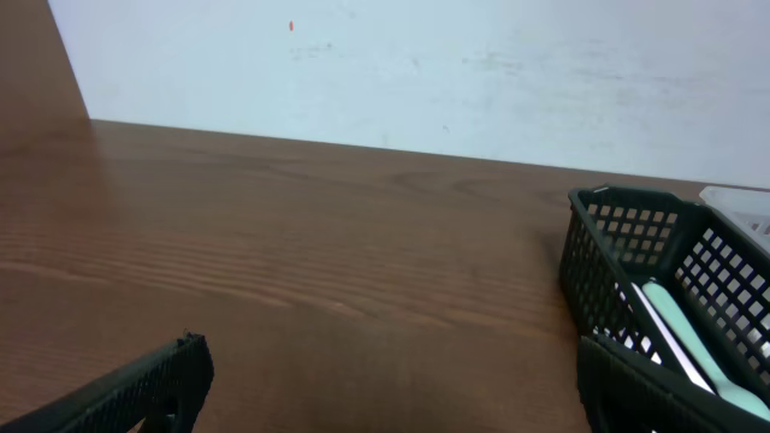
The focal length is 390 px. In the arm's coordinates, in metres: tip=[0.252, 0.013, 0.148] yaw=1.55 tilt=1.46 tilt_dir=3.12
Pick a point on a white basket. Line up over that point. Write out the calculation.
White basket: at (741, 203)
Where the gripper would land: below the image
Error right in the image ≈ 0.349 m
Error up in the image ≈ 0.262 m
Image right, in the arm's axes = (cos(yaw), sin(yaw)) = (cos(1.55), sin(1.55)) = (0.021, 1.000)
Image up, in the arm's axes = (-sin(yaw), cos(yaw)) = (-1.000, 0.021)
Move = error right × image right + error up × image up = 0.349 × (0.021, 1.000) + 0.262 × (-1.000, 0.021) = (-0.255, 0.355) m
New position = tip + move = (0.252, 0.013) + (-0.255, 0.355) = (-0.003, 0.368) m
Length of the move = √((-0.255)² + 0.355²) = 0.437 m
Already lined up (within 0.02 m)? 0.437 ≥ 0.02, so no
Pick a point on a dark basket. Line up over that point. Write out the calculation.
Dark basket: at (645, 235)
Where the gripper would land: below the image
Error right in the image ≈ 0.253 m
Error up in the image ≈ 0.240 m
Image right, in the arm's axes = (cos(yaw), sin(yaw)) = (cos(1.55), sin(1.55)) = (0.021, 1.000)
Image up, in the arm's axes = (-sin(yaw), cos(yaw)) = (-1.000, 0.021)
Move = error right × image right + error up × image up = 0.253 × (0.021, 1.000) + 0.240 × (-1.000, 0.021) = (-0.235, 0.258) m
New position = tip + move = (0.252, 0.013) + (-0.235, 0.258) = (0.017, 0.271) m
Length of the move = √((-0.235)² + 0.258²) = 0.349 m
Already lined up (within 0.02 m)? 0.349 ≥ 0.02, so no
